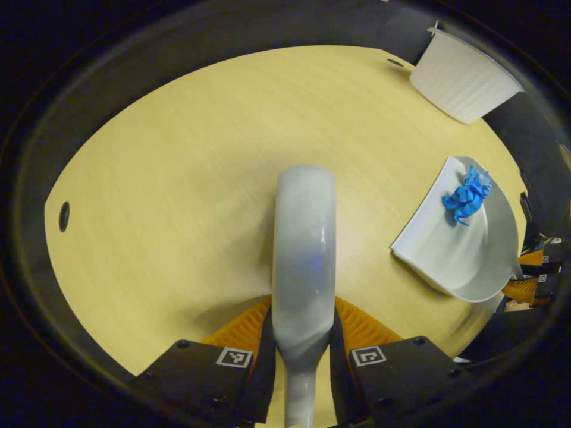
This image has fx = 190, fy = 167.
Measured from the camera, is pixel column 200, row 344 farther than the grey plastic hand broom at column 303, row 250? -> Nope
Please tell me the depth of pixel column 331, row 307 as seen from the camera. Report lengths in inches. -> That's 3.8 inches.
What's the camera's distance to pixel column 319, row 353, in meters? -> It's about 0.090 meters away.
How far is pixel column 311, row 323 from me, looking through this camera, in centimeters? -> That's 9.3 centimeters.
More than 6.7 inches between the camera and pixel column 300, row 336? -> Nope
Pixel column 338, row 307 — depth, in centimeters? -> Around 11.1 centimeters.
